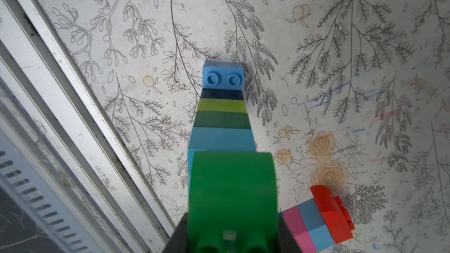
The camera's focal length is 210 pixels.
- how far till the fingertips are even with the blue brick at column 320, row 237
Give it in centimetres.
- The blue brick at column 320, row 237: 7.2 centimetres.
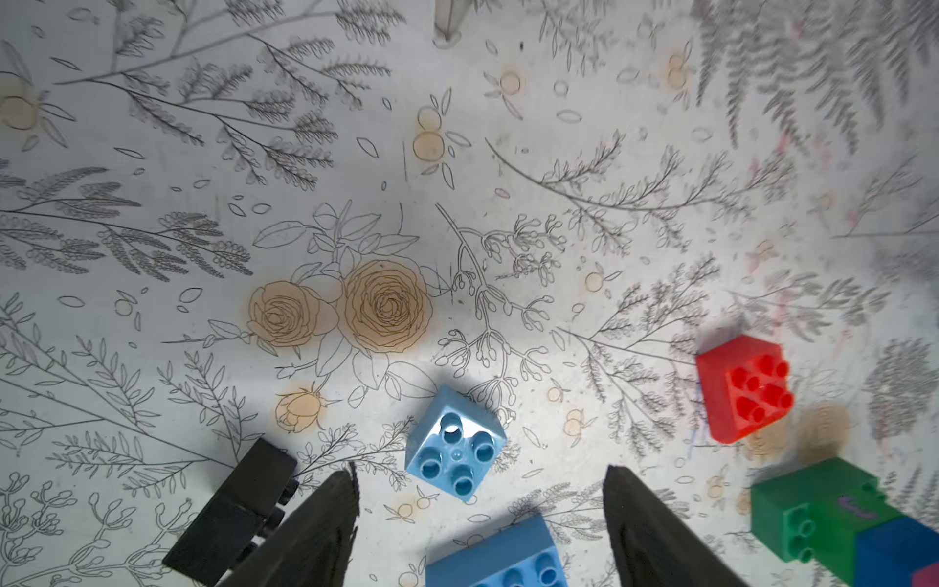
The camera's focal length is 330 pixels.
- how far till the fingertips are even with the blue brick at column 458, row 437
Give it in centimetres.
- The blue brick at column 458, row 437: 3.3 centimetres.
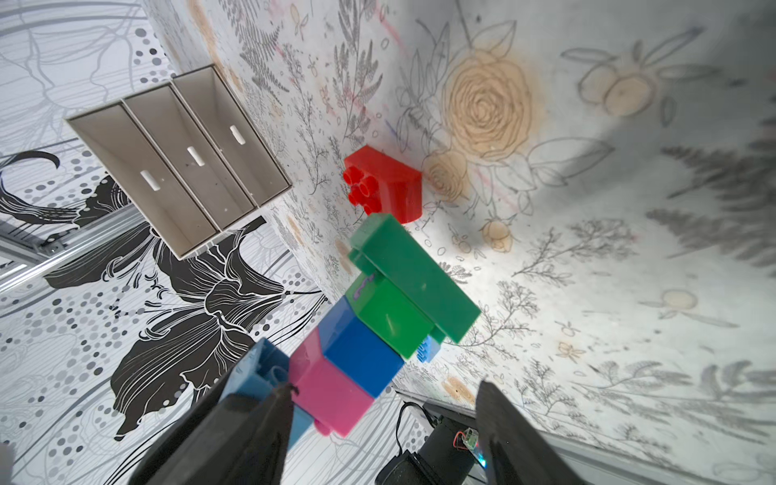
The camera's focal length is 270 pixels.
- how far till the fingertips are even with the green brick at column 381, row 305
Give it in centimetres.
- The green brick at column 381, row 305: 2.7 centimetres.
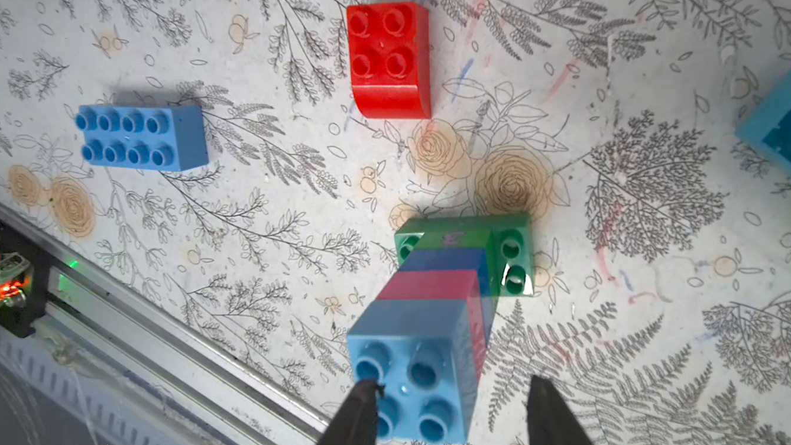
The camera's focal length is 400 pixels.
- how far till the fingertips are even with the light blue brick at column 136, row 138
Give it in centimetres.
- The light blue brick at column 136, row 138: 13.7 centimetres.
